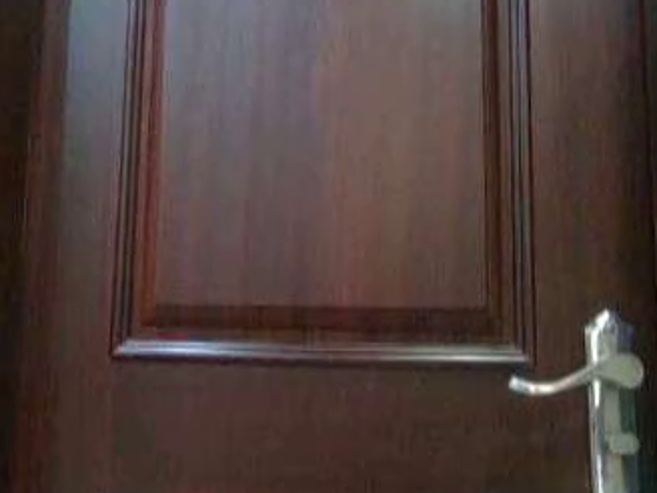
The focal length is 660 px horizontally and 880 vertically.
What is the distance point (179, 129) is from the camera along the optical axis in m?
0.73

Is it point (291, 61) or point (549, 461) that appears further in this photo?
point (291, 61)

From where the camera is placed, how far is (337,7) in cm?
74.5

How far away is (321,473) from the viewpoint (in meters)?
0.67

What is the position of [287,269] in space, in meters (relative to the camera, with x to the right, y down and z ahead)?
(-0.046, 0.019, 0.702)

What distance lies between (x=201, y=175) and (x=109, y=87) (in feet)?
0.47

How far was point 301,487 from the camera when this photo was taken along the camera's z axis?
664mm

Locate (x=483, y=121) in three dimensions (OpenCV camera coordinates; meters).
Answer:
(0.154, -0.095, 0.713)

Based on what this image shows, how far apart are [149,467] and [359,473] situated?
0.730 feet

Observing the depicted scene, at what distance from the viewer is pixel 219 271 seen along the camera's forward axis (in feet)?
2.32

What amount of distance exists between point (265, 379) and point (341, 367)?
8.0cm

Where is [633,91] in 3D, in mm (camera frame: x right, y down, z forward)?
(294, -112, 703)

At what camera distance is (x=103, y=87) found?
0.75 meters

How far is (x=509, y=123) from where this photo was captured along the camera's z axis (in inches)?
27.94

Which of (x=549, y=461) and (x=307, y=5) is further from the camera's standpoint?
(x=307, y=5)

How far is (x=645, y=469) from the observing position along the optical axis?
0.64m

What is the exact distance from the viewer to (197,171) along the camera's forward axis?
0.73 m

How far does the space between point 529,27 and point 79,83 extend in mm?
499

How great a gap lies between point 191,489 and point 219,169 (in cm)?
26.4

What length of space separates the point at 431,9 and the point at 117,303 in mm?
416
